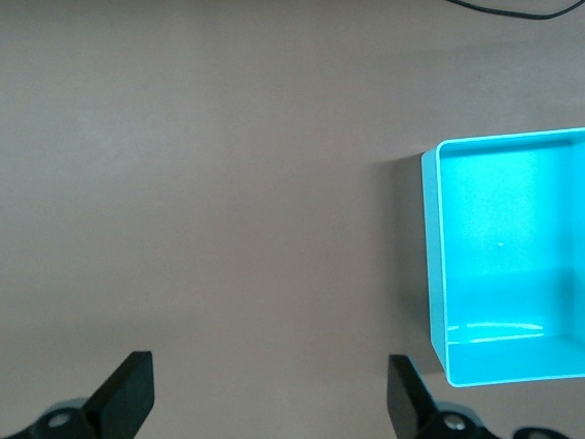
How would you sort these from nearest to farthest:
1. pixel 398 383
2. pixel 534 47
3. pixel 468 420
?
pixel 468 420
pixel 398 383
pixel 534 47

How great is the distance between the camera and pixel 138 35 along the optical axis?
0.570 metres

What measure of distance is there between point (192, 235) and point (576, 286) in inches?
23.18

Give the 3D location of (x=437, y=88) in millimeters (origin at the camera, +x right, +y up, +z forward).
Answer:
(208, 188, 566)

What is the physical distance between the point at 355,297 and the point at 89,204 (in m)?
0.426

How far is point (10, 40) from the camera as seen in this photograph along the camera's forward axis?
1.892 feet

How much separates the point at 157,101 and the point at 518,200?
0.548 metres

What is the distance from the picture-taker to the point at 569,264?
595mm

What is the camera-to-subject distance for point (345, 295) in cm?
61.2

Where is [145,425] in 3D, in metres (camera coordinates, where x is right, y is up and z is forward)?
(-0.238, -0.333, 0.652)

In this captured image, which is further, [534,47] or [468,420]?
[534,47]

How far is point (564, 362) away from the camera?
1.792ft

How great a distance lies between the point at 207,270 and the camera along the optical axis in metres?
0.613

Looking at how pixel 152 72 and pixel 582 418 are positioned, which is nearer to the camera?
pixel 152 72

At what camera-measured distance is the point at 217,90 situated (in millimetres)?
576

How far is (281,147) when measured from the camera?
1.918 feet

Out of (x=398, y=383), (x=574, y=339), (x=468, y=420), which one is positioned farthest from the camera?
(x=574, y=339)

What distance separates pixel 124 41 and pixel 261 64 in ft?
0.651

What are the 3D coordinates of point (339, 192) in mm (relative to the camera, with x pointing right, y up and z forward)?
(69, 40, 591)

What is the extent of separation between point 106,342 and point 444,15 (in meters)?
0.704

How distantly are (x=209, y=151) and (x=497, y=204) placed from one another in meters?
0.432

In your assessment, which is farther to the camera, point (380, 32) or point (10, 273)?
point (10, 273)

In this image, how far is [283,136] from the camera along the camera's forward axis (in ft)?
1.910
